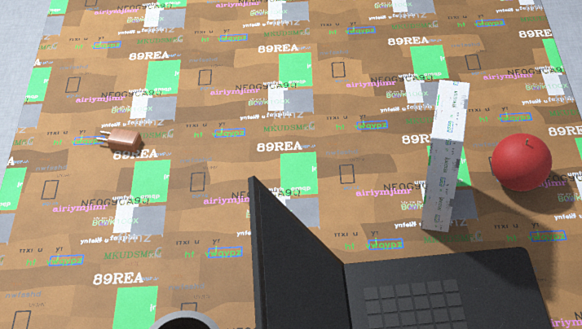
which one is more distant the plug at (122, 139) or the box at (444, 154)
plug
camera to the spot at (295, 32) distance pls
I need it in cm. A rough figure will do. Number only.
124
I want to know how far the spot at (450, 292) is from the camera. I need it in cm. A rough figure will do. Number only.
92
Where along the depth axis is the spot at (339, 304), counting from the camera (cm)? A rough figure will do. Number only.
89
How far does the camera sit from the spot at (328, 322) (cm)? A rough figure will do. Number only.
84
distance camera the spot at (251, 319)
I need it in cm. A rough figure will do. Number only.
92
